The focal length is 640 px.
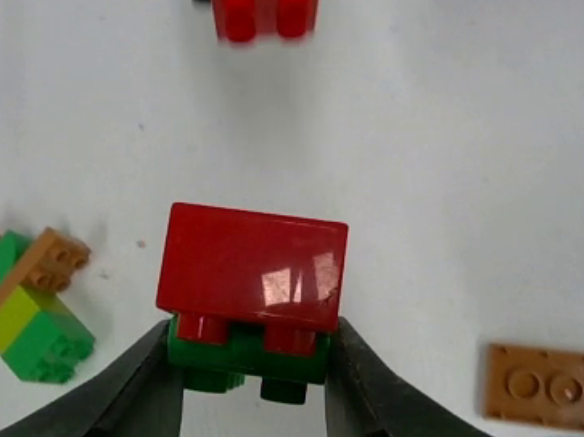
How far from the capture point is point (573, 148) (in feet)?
0.96

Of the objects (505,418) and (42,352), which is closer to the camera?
(505,418)

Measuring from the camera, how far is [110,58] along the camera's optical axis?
15.18 inches

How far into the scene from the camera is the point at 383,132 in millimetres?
320

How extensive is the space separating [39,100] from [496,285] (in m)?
0.29

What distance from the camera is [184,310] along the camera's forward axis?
0.11 meters

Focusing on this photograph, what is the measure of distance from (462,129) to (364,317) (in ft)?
0.33

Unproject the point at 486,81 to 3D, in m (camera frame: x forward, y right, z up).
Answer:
(0.313, 0.094, 0.066)

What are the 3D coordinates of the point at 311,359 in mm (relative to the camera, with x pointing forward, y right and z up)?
(117, 4, -26)

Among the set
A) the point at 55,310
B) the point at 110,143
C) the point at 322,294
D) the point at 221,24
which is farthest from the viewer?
the point at 110,143

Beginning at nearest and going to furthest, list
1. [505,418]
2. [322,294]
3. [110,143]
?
[322,294] → [505,418] → [110,143]

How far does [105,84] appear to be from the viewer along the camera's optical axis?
381 millimetres

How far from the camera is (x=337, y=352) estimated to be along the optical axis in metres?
0.12

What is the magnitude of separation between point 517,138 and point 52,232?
233mm

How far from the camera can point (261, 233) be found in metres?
0.11

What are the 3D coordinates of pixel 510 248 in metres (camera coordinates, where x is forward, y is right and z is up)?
(0.286, 0.098, -0.014)

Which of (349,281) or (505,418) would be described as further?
(349,281)

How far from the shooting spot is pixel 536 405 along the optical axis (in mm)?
256

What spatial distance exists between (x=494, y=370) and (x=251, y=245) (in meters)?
0.19

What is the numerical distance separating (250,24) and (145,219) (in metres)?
0.18

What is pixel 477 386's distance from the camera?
10.71 inches

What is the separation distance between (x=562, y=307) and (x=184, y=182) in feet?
0.65

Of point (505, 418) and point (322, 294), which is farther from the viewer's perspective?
point (505, 418)
